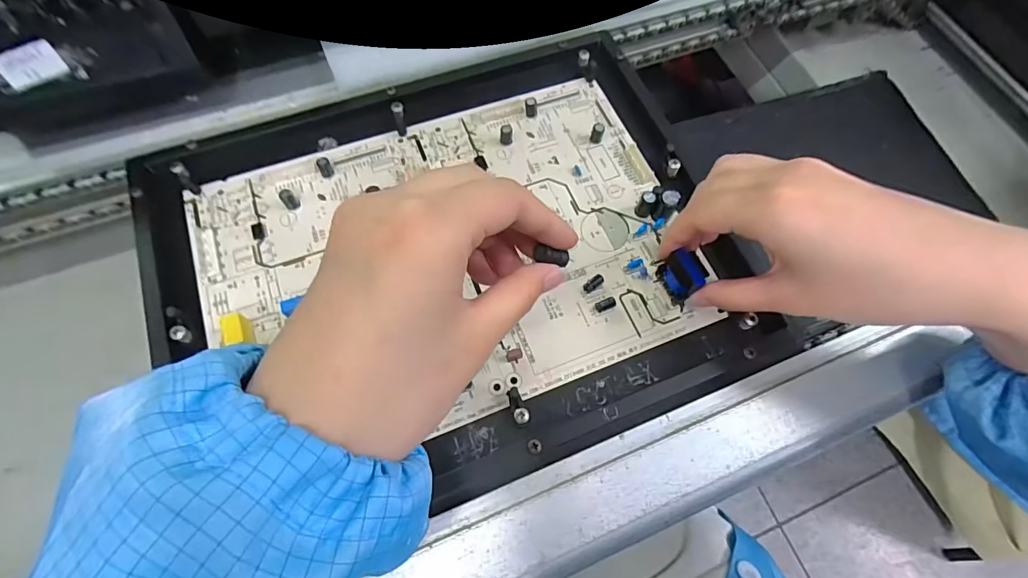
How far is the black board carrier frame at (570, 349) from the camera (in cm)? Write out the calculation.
Edges: (144, 324), (691, 179)
True span ≈ 33.5 cm
Span in pixels = √((691 − 144)² + (324 − 179)²) = 566 px
Focal length ≈ 470 px
Distance = focal length × true span / span in pixels = 470 × 33.5 / 566 = 27.8 cm
